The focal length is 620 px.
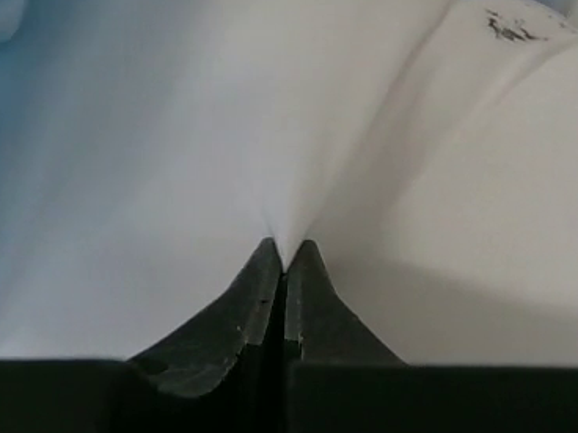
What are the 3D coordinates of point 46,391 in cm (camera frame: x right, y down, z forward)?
(-1.3, 0.9, 3.4)

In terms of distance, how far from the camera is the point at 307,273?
117 mm

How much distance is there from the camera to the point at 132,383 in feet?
0.12

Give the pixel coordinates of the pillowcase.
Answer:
(2, 38)

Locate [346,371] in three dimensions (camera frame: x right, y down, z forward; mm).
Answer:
(3, 8, 34)

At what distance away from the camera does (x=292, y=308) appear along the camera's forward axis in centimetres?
10.1

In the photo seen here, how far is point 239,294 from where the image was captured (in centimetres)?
10.7

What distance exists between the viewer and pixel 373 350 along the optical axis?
0.08 meters

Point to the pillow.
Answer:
(206, 102)

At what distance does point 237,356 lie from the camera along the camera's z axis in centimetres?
8.0

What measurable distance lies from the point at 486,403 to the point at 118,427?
0.02 metres

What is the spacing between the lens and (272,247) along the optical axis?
5.42 inches

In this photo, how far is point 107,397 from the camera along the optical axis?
0.110 feet
